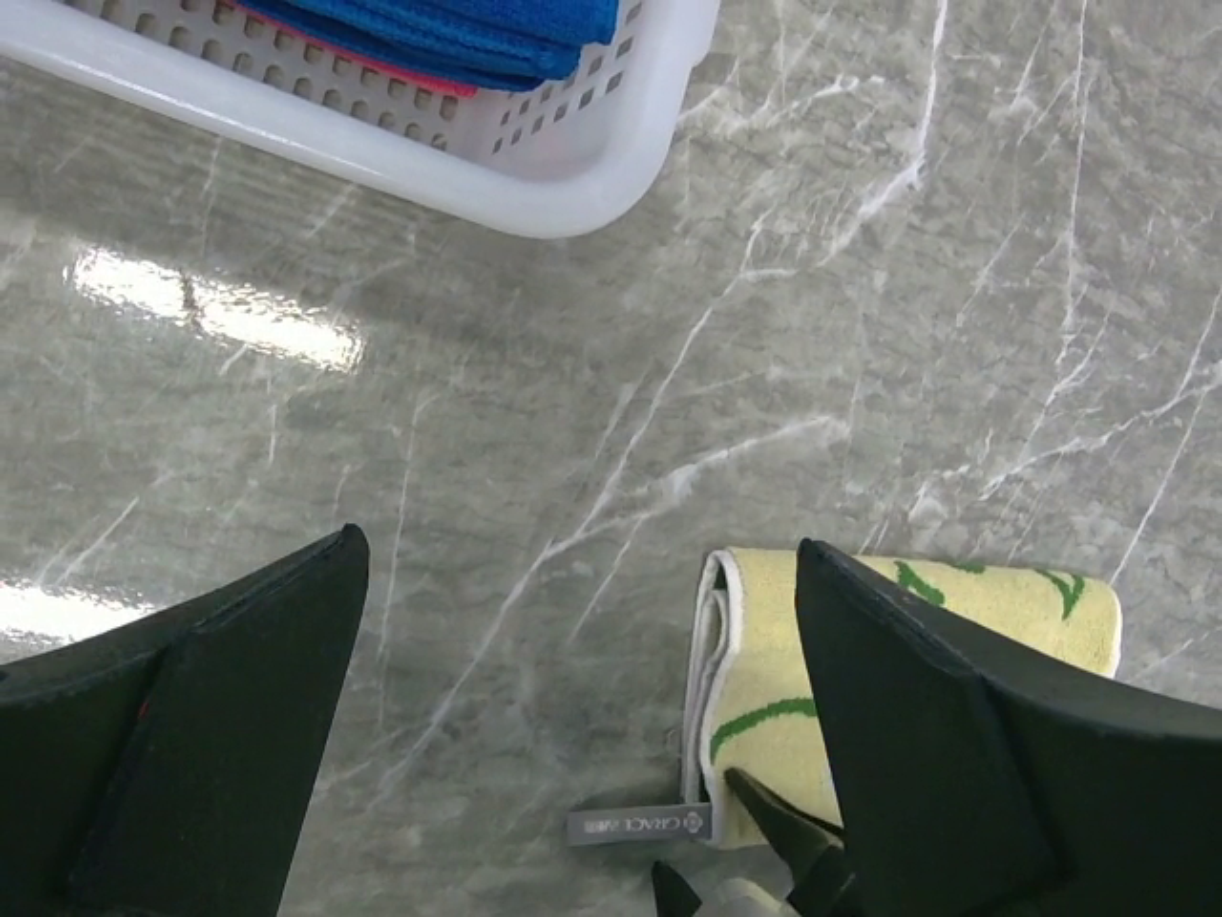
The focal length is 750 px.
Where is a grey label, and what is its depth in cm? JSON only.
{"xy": [652, 822], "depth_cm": 30.4}
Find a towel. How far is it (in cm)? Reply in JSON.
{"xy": [749, 707], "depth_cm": 31.6}
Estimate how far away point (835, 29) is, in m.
0.340
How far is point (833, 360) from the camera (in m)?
0.345
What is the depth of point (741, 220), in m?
0.325
